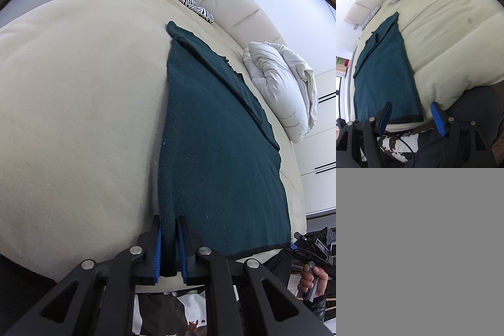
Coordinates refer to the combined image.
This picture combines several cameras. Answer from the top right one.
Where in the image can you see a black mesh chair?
[475, 103]

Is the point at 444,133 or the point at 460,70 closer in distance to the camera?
the point at 444,133

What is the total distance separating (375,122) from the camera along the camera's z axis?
65 millimetres

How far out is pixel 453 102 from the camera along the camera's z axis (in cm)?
11.9

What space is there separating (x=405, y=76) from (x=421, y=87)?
0.041 meters

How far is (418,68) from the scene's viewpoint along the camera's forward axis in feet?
0.472

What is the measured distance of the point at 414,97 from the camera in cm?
13.4

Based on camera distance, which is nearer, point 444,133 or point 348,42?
point 444,133

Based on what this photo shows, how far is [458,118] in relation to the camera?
0.102 metres

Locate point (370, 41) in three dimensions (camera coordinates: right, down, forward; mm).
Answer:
(-262, -241, 332)

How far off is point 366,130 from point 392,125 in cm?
11.3

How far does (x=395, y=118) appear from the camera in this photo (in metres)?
0.144

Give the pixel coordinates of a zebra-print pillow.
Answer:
(370,16)

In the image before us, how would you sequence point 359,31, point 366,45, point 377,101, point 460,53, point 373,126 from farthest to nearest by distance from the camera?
point 359,31 > point 366,45 > point 377,101 > point 460,53 > point 373,126

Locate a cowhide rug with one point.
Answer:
(398, 146)

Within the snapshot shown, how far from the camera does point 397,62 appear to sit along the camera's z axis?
0.172 metres

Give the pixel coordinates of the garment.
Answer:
[382, 77]

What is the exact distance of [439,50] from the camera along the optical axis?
0.123 m

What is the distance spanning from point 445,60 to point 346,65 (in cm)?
301.5

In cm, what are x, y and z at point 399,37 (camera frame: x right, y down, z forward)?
(-5.3, -12.6, 18.6)

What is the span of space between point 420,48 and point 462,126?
5.72 inches
